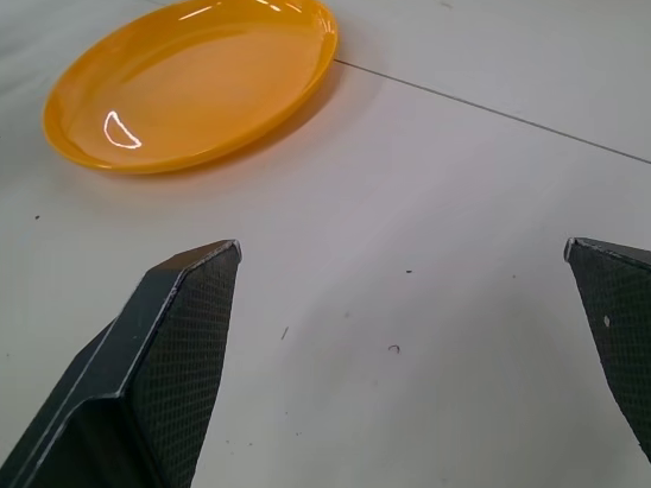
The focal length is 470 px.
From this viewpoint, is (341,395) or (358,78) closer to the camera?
(341,395)

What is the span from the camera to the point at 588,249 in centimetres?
9.5

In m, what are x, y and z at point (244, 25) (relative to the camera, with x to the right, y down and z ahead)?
(-0.063, -0.170, 0.359)

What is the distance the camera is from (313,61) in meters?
0.302

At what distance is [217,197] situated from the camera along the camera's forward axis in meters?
0.248

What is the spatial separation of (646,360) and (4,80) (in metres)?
0.482

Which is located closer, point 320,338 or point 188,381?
point 188,381

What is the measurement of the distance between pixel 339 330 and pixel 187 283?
0.376 ft

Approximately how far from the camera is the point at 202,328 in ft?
0.262

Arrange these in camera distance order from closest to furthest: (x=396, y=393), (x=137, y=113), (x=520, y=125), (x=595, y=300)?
(x=595, y=300) < (x=396, y=393) < (x=520, y=125) < (x=137, y=113)

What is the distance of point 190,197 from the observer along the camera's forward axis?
0.252 meters

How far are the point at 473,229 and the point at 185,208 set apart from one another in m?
0.145

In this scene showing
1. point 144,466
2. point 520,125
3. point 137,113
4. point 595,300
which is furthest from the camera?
point 137,113

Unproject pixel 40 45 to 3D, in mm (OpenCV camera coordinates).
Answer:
(-263, -183, 428)

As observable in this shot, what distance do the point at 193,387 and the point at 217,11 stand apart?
36.0 centimetres

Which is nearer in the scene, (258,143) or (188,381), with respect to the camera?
(188,381)

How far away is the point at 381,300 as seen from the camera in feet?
0.615

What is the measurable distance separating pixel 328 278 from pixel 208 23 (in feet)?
0.885

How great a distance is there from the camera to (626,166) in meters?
0.211

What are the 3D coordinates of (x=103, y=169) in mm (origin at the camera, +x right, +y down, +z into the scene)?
(-121, -41, 256)

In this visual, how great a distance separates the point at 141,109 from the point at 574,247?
295 mm

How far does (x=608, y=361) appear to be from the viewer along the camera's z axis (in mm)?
88

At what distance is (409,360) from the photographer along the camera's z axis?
0.552 feet
